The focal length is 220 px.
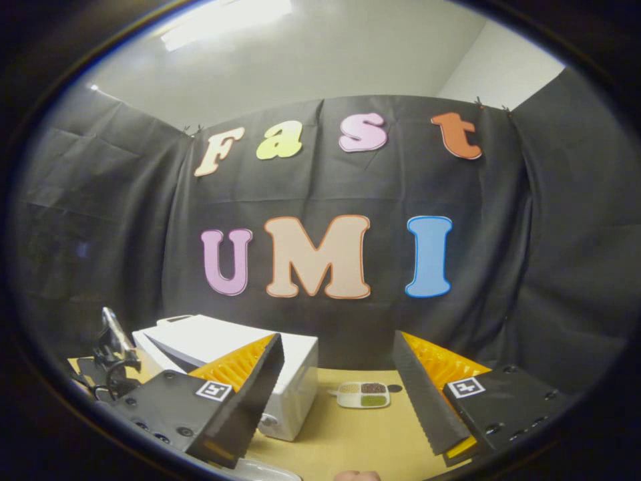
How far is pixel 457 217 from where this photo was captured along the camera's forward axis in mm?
629

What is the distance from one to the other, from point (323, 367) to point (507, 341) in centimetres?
75.2

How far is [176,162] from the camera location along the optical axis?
0.96 metres

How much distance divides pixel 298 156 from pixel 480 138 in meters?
0.78

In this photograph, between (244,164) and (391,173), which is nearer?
(391,173)

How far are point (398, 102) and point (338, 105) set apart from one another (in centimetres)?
26.4

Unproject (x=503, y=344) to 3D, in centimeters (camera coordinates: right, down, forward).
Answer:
(72.0, 47.1, 51.6)

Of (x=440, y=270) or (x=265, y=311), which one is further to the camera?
(x=265, y=311)

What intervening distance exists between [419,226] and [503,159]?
0.53 meters

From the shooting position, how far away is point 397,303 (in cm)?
65.5

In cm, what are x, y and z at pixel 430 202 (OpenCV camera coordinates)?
(37.4, -15.3, 65.6)

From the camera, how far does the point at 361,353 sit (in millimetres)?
666

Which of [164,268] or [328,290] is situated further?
[164,268]

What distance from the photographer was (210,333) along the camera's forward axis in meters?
0.47

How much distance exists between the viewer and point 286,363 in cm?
36.6

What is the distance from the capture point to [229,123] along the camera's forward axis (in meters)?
0.91

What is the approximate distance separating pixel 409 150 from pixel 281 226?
1.887ft

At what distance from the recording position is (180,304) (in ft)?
2.87

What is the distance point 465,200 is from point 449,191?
0.244ft

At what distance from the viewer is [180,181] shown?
94.7 centimetres

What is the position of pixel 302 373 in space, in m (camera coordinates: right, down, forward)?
(-0.044, 0.316, 0.371)
